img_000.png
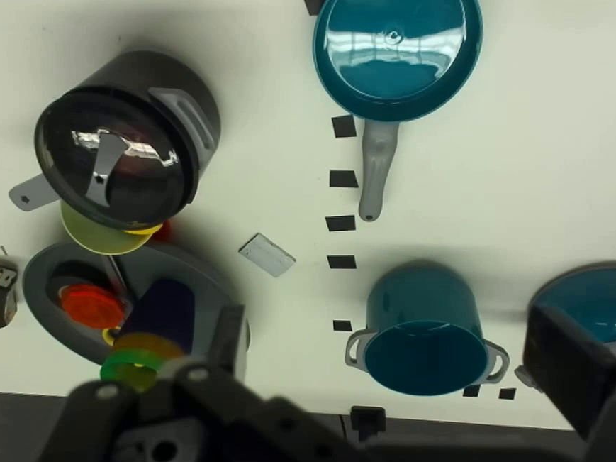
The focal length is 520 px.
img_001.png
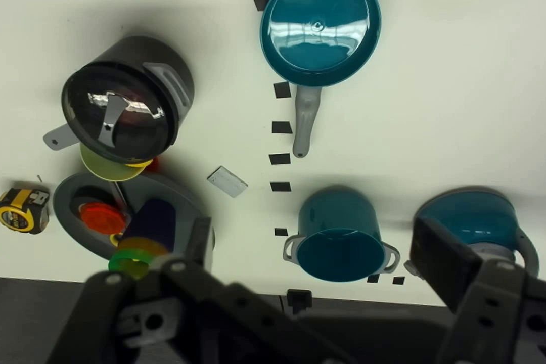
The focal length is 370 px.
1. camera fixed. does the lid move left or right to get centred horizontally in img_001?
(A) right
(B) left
A
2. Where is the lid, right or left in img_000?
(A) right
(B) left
B
